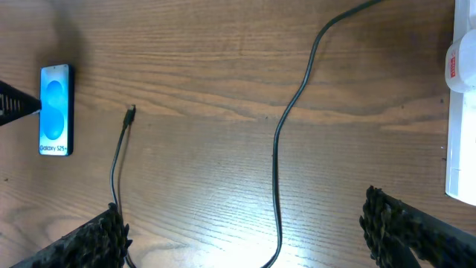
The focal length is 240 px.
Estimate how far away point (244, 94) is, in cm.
31.0
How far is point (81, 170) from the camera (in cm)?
39.8
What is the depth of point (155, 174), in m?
0.350
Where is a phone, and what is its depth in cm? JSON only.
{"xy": [56, 75], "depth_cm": 40.7}
